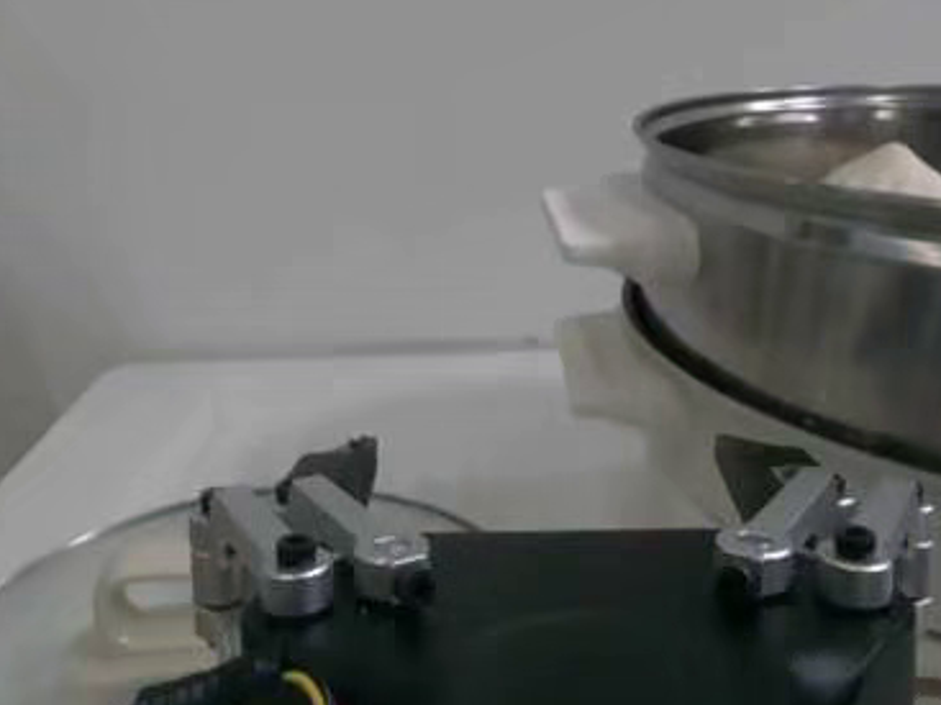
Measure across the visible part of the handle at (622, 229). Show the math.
Real size ≈ 4.9 cm
Endpoints: (552, 229), (696, 229)
Size in the image = 696 − 552 = 144 px
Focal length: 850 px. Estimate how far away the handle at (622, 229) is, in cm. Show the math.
Distance from the camera = focal length × real size ÷ size in the image = 850 × 4.9 ÷ 144 = 28.9 cm
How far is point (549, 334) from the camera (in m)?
0.674
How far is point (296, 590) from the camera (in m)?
0.149
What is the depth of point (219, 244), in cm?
64.0
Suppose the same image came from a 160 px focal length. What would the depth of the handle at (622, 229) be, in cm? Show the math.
Distance from the camera = focal length × real size ÷ size in the image = 160 × 4.9 ÷ 144 = 5.4 cm
